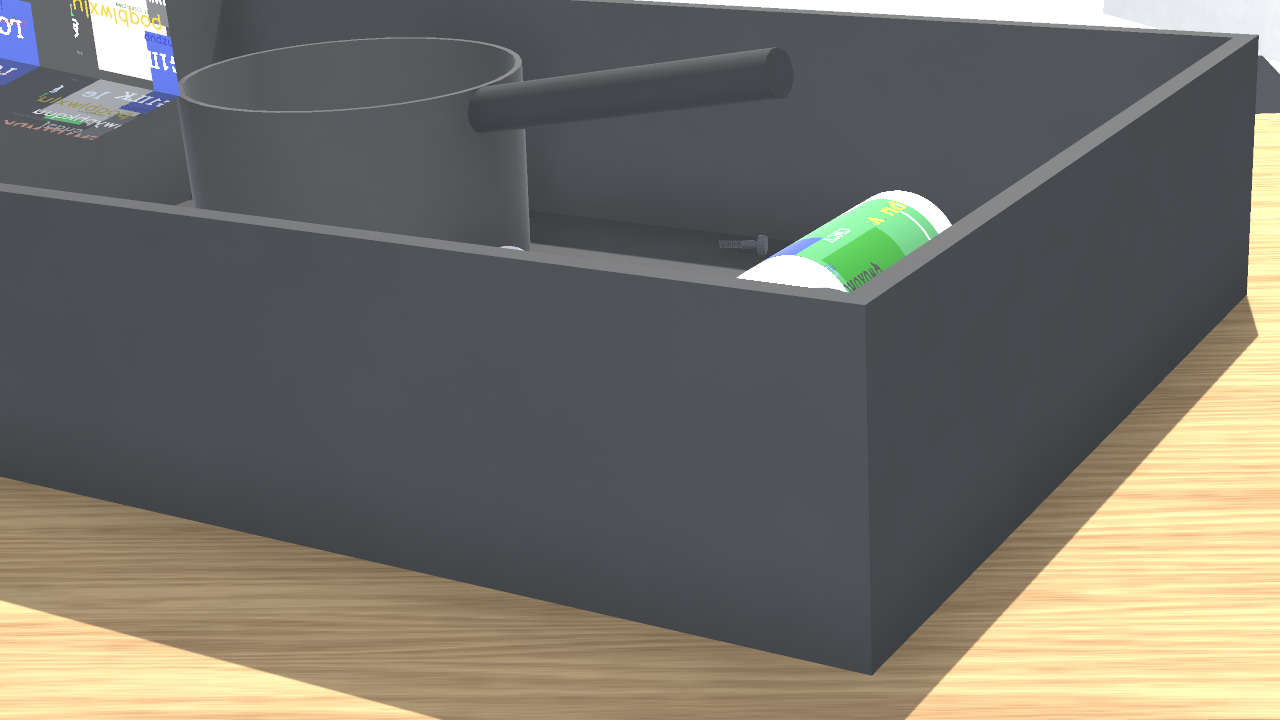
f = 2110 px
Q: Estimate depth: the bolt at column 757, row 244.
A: 1.050 meters
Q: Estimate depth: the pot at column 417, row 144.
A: 0.979 meters
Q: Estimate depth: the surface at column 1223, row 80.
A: 0.888 meters
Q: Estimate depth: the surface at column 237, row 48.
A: 1.227 meters
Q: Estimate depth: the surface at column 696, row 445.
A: 0.655 meters
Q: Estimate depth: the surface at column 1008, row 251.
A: 0.700 meters
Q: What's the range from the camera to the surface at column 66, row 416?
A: 0.807 meters
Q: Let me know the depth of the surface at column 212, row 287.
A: 0.743 meters
